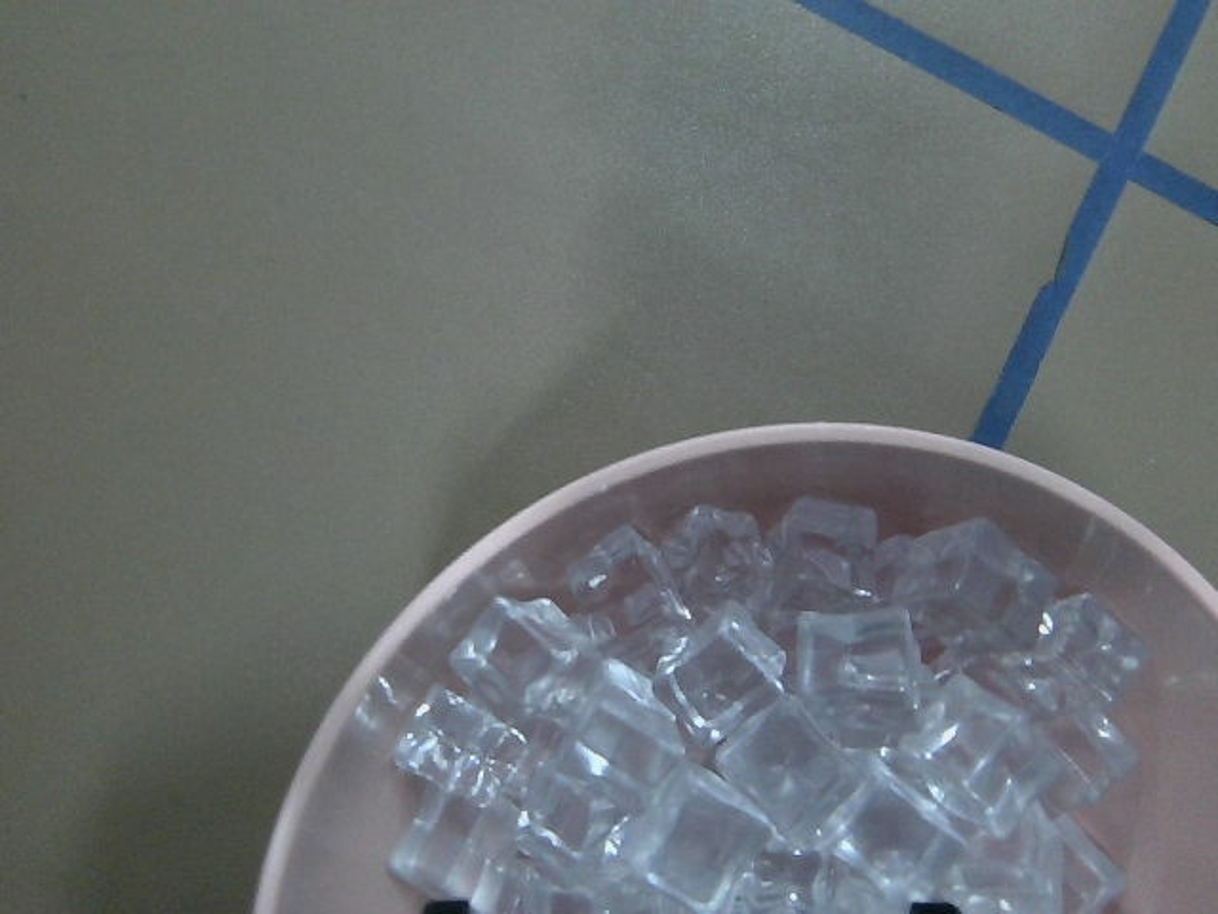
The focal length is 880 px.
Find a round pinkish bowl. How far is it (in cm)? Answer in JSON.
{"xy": [349, 804], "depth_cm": 17.7}
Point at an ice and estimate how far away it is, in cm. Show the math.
Position in the image: (720, 676)
Endpoints: (675, 712), (767, 638)
Span in pixels = √((767 - 675)² + (712 - 638)²) = 118 px
True span ≈ 2.7 cm
Depth = focal length × true span / span in pixels = 880 × 2.7 / 118 = 20.1 cm
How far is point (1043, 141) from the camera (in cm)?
26.5
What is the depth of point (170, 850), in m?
0.241
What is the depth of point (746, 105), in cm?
25.9
